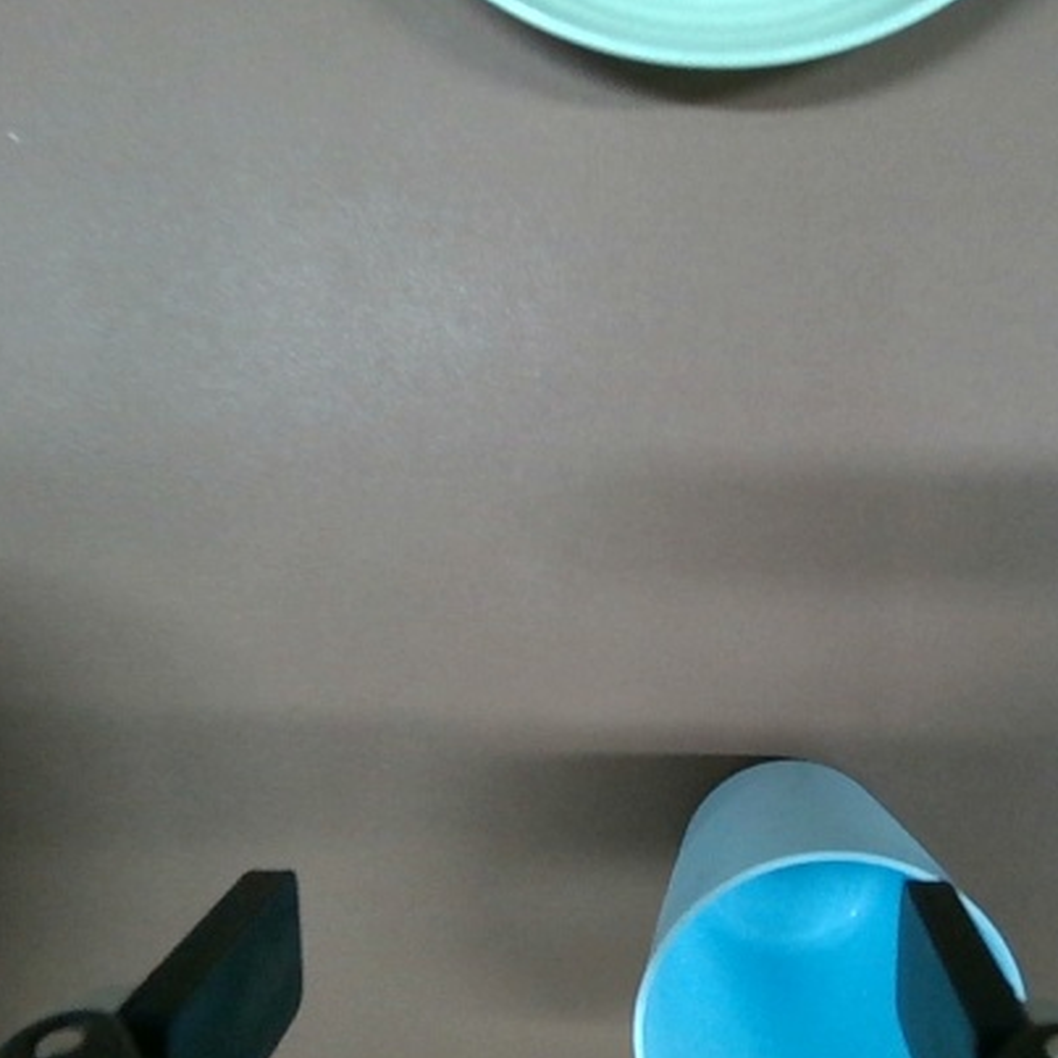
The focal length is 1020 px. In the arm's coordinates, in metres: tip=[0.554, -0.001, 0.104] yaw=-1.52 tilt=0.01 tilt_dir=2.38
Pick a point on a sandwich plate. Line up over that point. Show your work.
Sandwich plate: pixel (681, 27)
Where the gripper would land: (630, 741)
Error right in the image ~ 0.017 m
Error up in the image ~ 0.177 m
Image right, in the arm's axes = (cos(yaw), sin(yaw)) = (cos(-1.52), sin(-1.52)) = (0.051, -0.999)
Image up, in the arm's axes = (-sin(yaw), cos(yaw)) = (0.999, 0.051)
Move = error right * image right + error up * image up = 0.017 * (0.051, -0.999) + 0.177 * (0.999, 0.051) = (0.178, -0.008) m
New position = tip + move = (0.554, -0.001) + (0.178, -0.008) = (0.732, -0.009) m
Length of the move = sqrt(0.178**2 + (-0.008)**2) = 0.178 m
Already lined up (within 0.02 m)? 0.178 >= 0.02, so no
